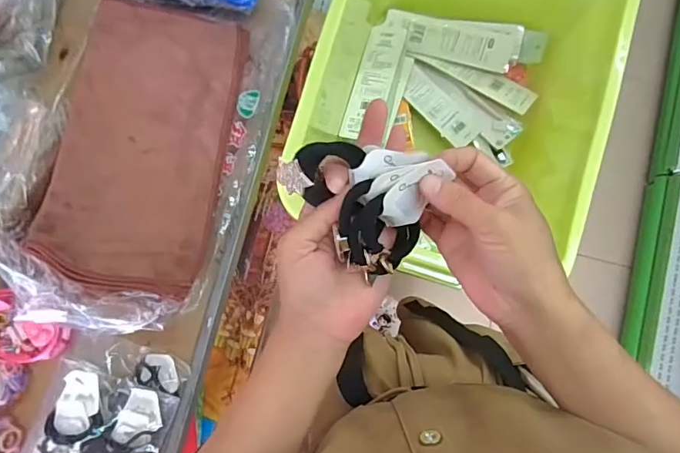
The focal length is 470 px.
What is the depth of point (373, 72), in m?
0.842
